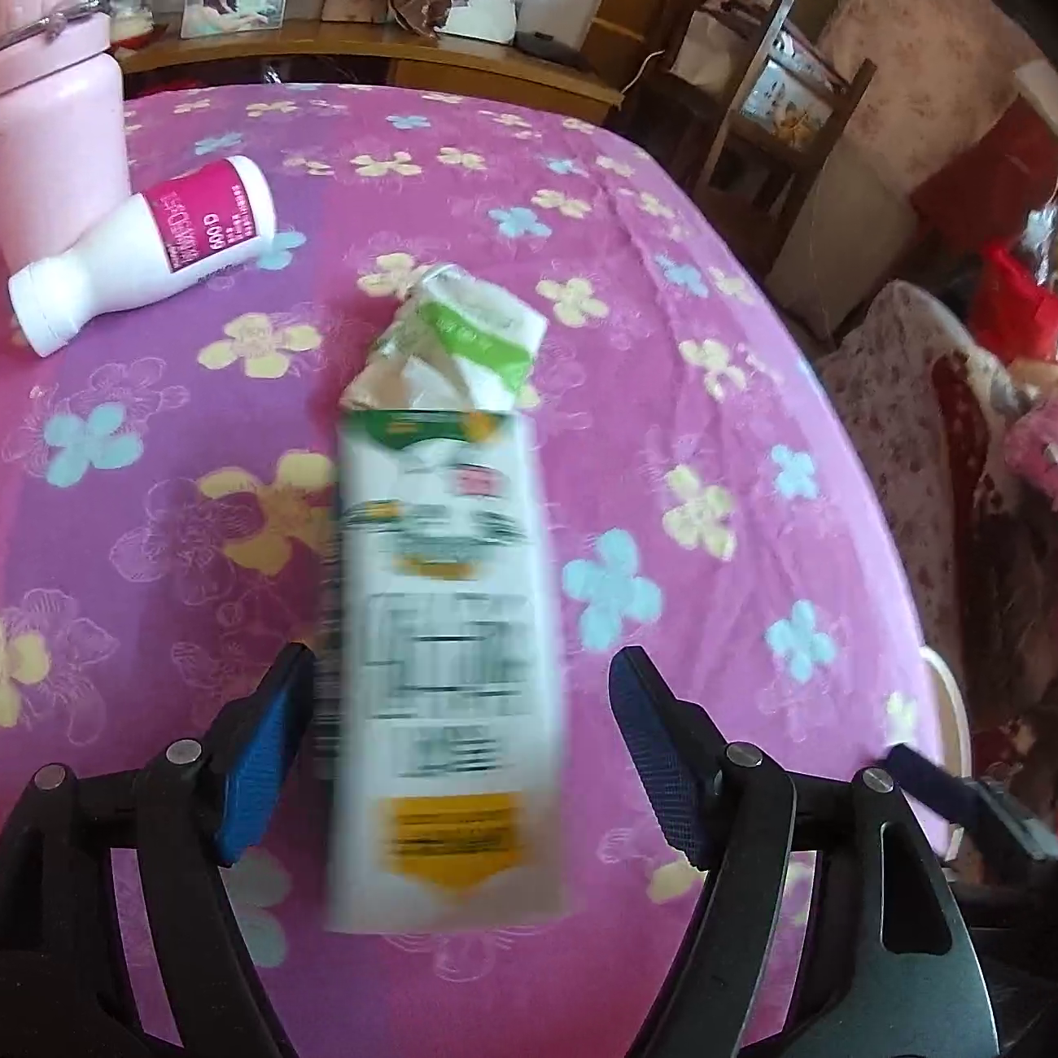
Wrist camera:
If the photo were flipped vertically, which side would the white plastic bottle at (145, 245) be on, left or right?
left
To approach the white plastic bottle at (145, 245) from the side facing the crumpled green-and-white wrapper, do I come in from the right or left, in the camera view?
right
